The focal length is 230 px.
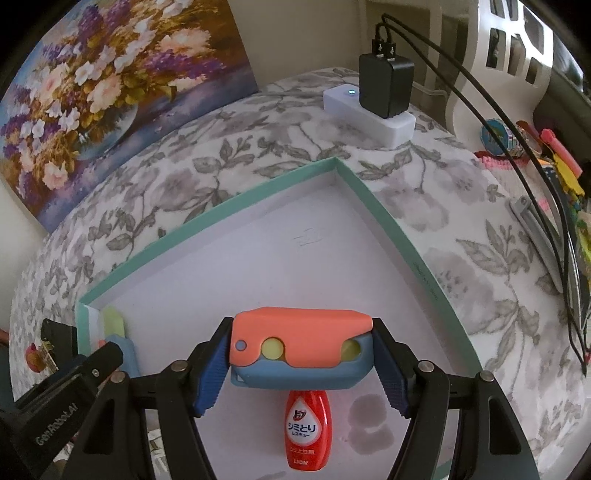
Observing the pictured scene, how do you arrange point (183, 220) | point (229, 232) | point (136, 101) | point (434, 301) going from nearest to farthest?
point (434, 301) → point (229, 232) → point (183, 220) → point (136, 101)

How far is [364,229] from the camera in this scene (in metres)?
0.162

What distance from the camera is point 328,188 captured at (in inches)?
7.08

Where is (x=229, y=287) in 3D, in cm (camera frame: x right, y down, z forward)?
(-5.0, 1.9, 15.9)

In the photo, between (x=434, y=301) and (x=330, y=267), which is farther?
(x=330, y=267)

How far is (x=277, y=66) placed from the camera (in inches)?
12.27

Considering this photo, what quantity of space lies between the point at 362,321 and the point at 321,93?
0.326 m

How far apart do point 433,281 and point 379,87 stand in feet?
0.582

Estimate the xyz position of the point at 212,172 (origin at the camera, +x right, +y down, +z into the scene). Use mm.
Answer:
(-95, -96, 221)

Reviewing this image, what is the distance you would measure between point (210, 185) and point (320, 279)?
15.2 cm

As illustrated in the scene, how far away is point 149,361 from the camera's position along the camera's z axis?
0.142m

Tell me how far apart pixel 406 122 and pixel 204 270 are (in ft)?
0.784

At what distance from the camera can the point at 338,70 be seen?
315 millimetres

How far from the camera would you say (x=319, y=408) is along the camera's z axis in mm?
100

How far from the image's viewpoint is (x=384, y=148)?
202 millimetres

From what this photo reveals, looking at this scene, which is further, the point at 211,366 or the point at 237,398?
the point at 237,398

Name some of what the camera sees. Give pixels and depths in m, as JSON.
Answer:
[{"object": "red bottle", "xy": [306, 428], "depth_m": 0.096}, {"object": "tray", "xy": [373, 206], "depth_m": 0.146}, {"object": "black adapter", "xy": [384, 88], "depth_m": 0.153}]

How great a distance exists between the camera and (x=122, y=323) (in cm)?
15.0
